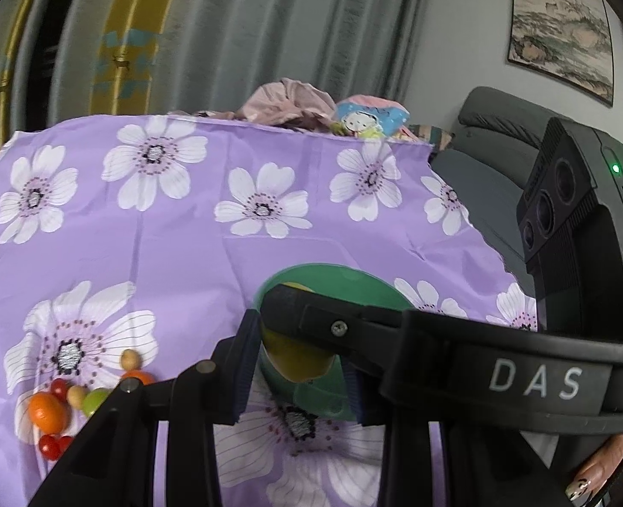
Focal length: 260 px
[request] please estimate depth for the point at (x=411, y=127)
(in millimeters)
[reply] 1016 millimeters.
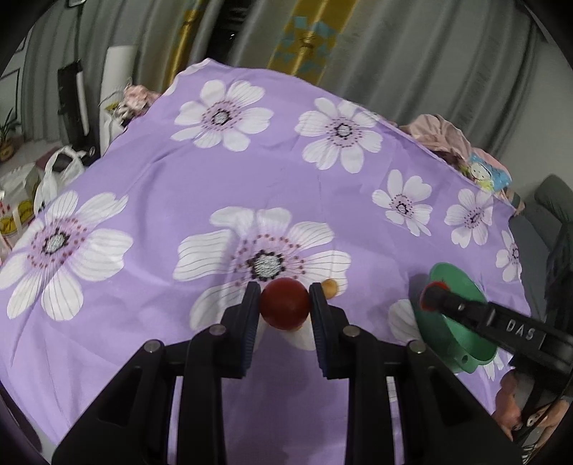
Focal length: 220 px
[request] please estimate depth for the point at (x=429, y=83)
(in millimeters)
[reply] 765 millimeters.
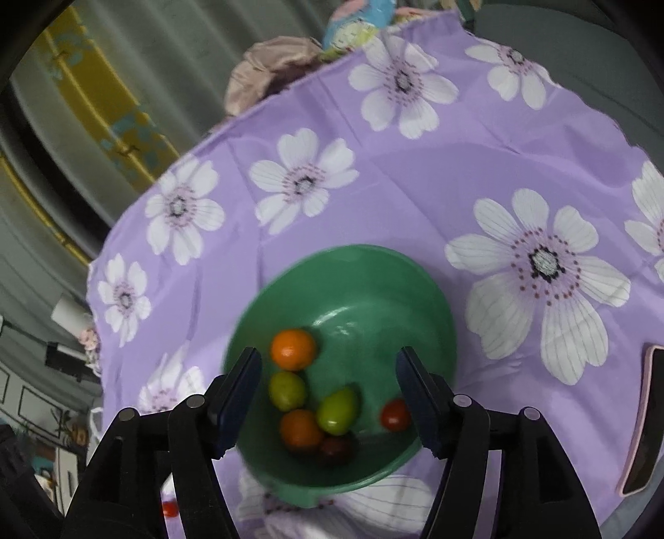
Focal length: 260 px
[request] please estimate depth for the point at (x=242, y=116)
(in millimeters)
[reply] 426 millimeters.
